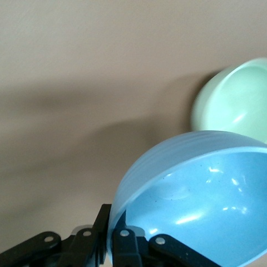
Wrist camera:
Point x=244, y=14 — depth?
Roughly 0.296 m
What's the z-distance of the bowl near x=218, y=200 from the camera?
Roughly 0.174 m
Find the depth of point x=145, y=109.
Roughly 0.285 m
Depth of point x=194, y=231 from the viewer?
Roughly 0.174 m
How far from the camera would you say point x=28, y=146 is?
Roughly 0.243 m
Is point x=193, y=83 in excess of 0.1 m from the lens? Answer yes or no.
Yes
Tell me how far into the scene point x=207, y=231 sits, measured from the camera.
Roughly 0.172 m
